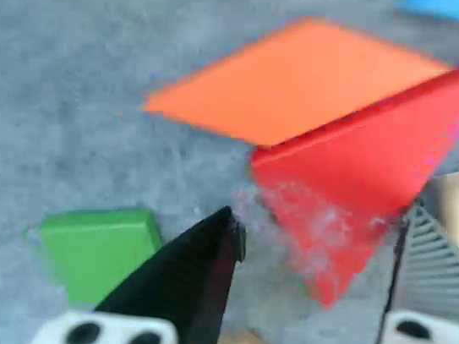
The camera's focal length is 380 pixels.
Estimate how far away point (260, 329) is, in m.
0.149
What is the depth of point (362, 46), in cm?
8.4
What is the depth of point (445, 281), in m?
0.087
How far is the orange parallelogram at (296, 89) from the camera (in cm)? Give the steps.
Real size ≈ 2.6 cm
Endpoints: (272, 32), (313, 129)
Size in pixels = √((313 - 272)² + (129 - 32)²) = 105 px
Distance = focal length × real size / size in pixels = 380 × 2.6 / 105 = 9.4 cm
